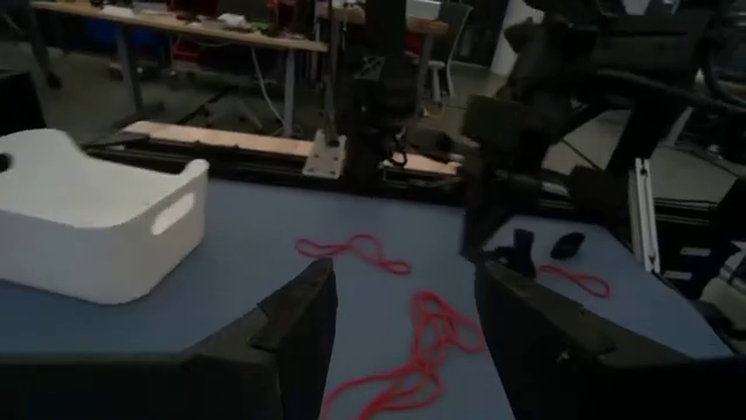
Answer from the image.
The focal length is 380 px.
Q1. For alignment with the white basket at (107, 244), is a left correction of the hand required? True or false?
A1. True.

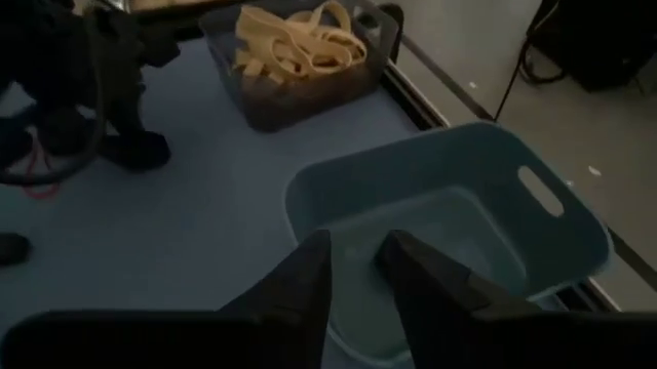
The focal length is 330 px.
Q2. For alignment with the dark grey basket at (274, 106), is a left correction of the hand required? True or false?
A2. True.

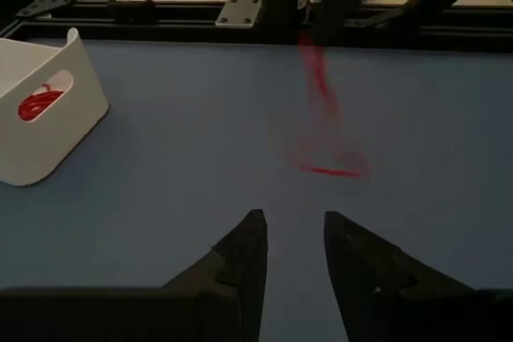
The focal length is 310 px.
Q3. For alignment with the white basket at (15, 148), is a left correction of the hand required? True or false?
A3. True.

